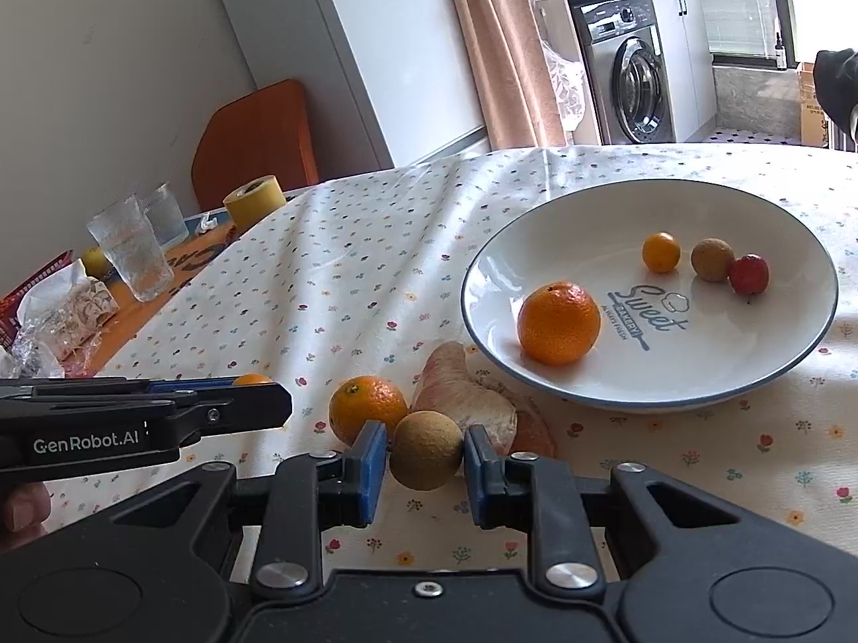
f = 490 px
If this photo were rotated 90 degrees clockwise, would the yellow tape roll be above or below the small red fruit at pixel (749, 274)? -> above
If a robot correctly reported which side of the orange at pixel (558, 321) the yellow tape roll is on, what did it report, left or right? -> left
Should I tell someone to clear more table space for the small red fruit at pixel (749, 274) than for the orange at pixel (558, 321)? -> no
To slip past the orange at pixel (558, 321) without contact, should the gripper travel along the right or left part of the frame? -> left
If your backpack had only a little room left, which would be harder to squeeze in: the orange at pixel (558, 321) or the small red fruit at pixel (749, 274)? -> the orange
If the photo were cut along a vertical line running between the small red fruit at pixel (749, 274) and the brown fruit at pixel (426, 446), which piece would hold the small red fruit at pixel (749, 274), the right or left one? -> right
